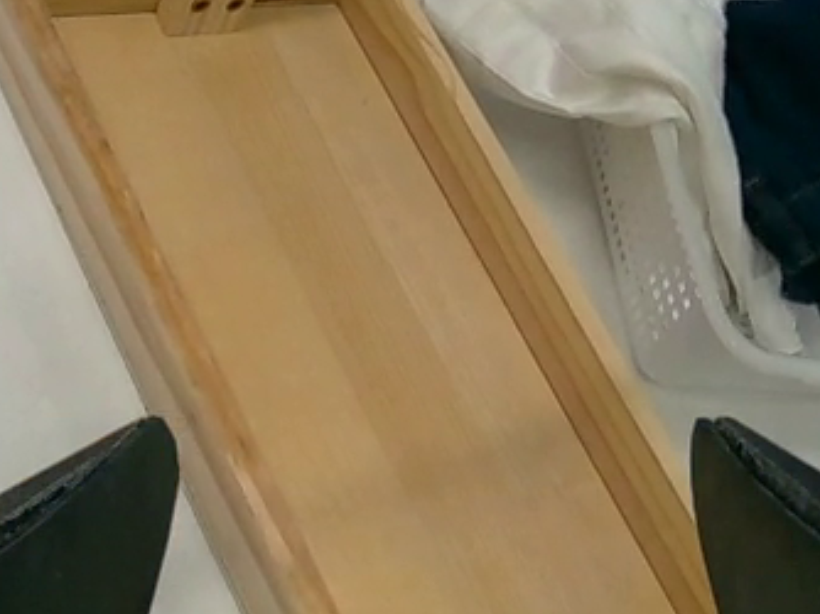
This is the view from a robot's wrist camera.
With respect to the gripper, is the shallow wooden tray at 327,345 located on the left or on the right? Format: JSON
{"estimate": "left"}
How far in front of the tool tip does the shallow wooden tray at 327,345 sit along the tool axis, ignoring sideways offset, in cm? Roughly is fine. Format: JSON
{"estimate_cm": 23}
